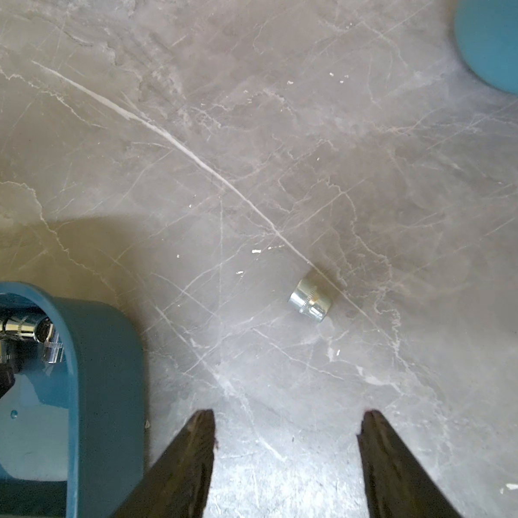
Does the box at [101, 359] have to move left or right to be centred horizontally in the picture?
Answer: right
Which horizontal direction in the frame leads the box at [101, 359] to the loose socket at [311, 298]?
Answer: right
